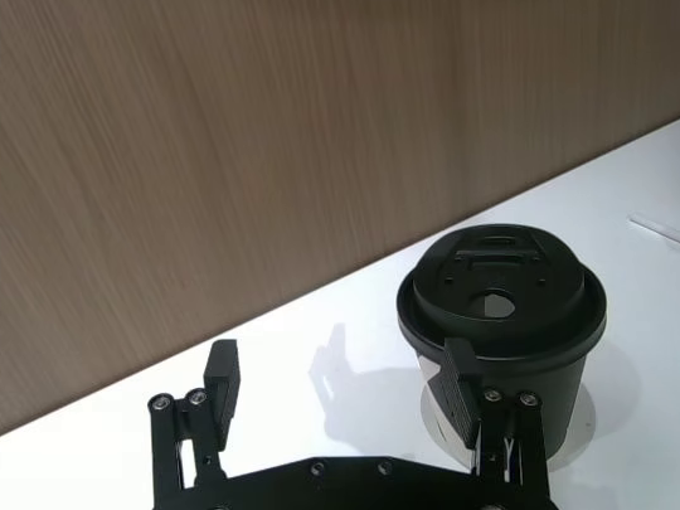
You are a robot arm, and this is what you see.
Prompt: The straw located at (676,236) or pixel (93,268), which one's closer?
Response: pixel (93,268)

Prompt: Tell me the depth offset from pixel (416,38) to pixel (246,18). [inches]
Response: -2.6

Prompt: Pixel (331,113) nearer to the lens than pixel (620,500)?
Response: no

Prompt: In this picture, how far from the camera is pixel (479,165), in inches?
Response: 18.5

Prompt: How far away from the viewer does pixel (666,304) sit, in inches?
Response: 13.2

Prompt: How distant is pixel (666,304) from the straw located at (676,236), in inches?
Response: 3.6

